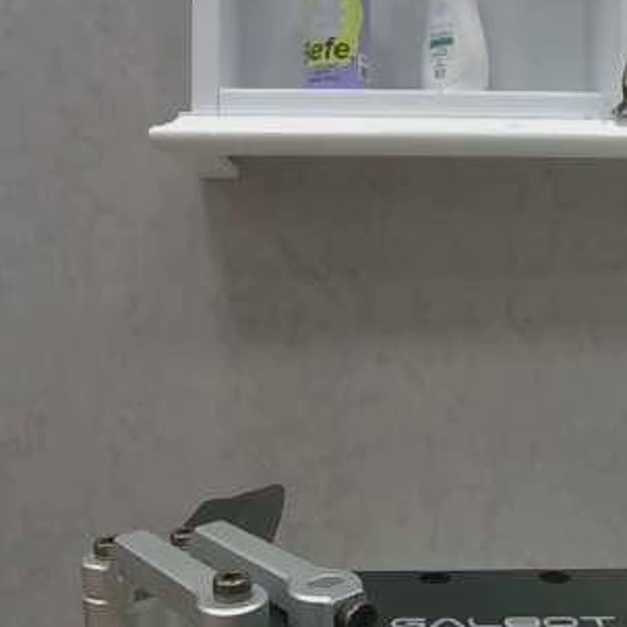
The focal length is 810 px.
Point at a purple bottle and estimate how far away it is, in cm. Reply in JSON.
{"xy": [336, 32], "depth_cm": 53.4}
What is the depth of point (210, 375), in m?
0.62
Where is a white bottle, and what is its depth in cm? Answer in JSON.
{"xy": [456, 63], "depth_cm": 54.8}
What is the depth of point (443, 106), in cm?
52.4
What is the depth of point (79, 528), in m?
0.61
